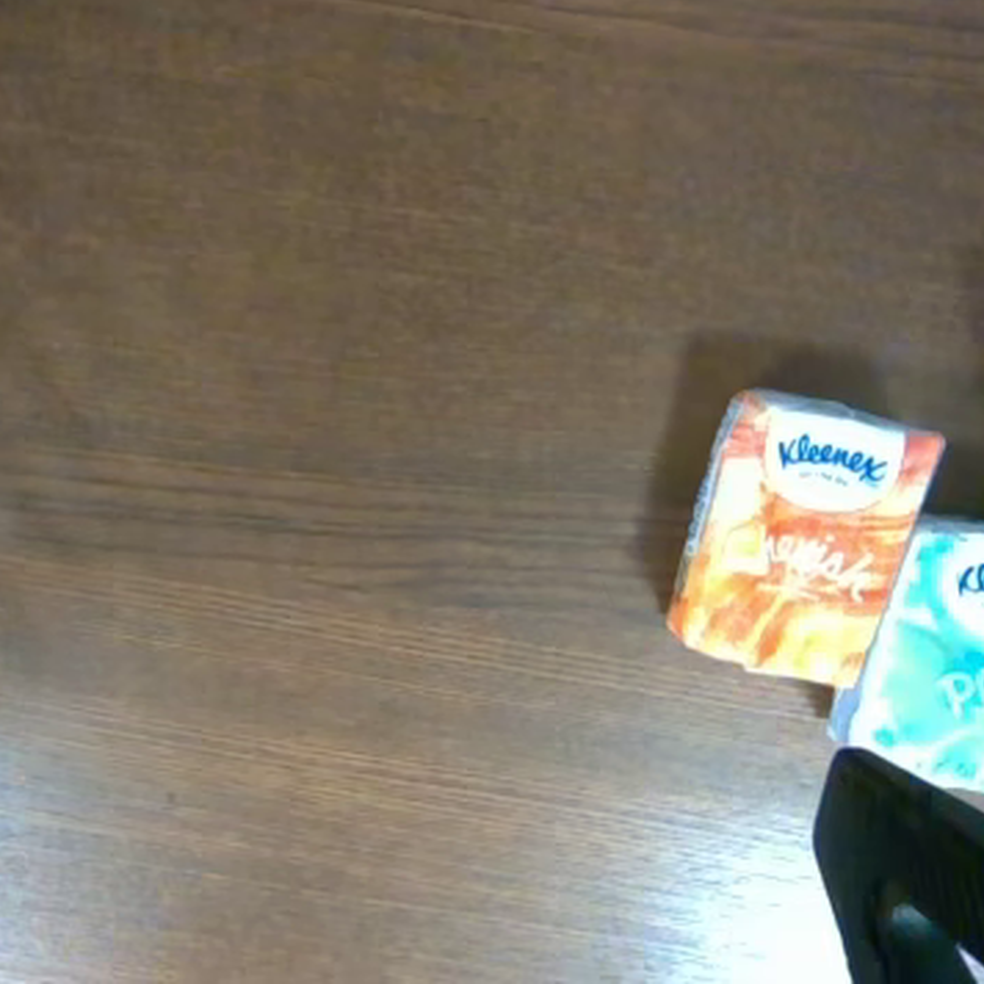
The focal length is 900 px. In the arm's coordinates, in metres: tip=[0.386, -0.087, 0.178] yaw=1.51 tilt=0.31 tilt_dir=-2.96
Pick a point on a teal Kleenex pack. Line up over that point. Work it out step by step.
Teal Kleenex pack: pixel (952, 708)
Going straight down, the gripper lands at: (424, 502)
Gap right in the image ≈ 0.147 m
Gap up in the image ≈ -0.048 m
Image right, in the arm's axes = (cos(yaw), sin(yaw)) = (cos(1.51), sin(1.51)) = (0.061, 0.998)
Image up, in the arm's axes = (-sin(yaw), cos(yaw)) = (-0.998, 0.061)
Move = gap right × image right + gap up × image up = 0.147 × (0.061, 0.998) + (-0.048) × (-0.998, 0.061) = (0.057, 0.144) m
Target = tip + move = (0.386, -0.087) + (0.057, 0.144) = (0.443, 0.057) m
Length of the move = √(0.057² + 0.144²) = 0.155 m
Already lined up (within 0.02 m)? 0.155 ≥ 0.02, so no
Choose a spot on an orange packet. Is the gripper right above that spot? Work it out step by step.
Orange packet: pixel (816, 482)
Going straight down, the gripper lands at: (424, 502)
Gap right in the image ≈ 0.107 m
Gap up in the image ≈ 0.013 m
Image right, in the arm's axes = (cos(yaw), sin(yaw)) = (cos(1.51), sin(1.51)) = (0.061, 0.998)
Image up, in the arm's axes = (-sin(yaw), cos(yaw)) = (-0.998, 0.061)
Move = gap right × image right + gap up × image up = 0.107 × (0.061, 0.998) + 0.013 × (-0.998, 0.061) = (-0.006, 0.108) m
Target = tip + move = (0.386, -0.087) + (-0.006, 0.108) = (0.380, 0.021) m
Length of the move = √((-0.006)² + 0.108²) = 0.108 m
Lined up (within 0.02 m)? 0.108 ≥ 0.02, so no
